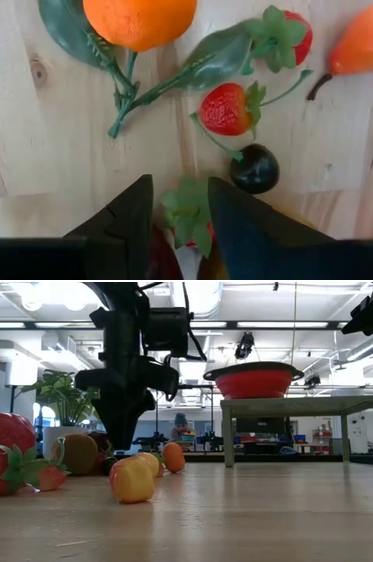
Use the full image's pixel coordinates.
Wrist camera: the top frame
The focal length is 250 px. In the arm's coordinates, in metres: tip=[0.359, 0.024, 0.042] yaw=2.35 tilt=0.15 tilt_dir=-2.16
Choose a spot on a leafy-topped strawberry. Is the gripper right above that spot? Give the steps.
Leafy-topped strawberry: pixel (189, 222)
Going straight down, the gripper lands at: (178, 165)
Gap right in the image: about 0.006 m
Gap up in the image: about -0.031 m
Image right, in the arm's axes = (cos(yaw), sin(yaw)) = (cos(2.35), sin(2.35)) = (-0.703, 0.711)
Image up, in the arm's axes = (-sin(yaw), cos(yaw)) = (-0.711, -0.703)
Move = gap right * image right + gap up * image up = 0.006 * (-0.703, 0.711) + (-0.031) * (-0.711, -0.703) = (0.018, 0.026) m
Goal = tip + move = (0.359, 0.024) + (0.018, 0.026) = (0.377, 0.050) m
Distance to move = sqrt(0.018^2 + 0.026^2) = 0.032 m
Lined up (within 0.02 m)? 0.032 >= 0.02, so no
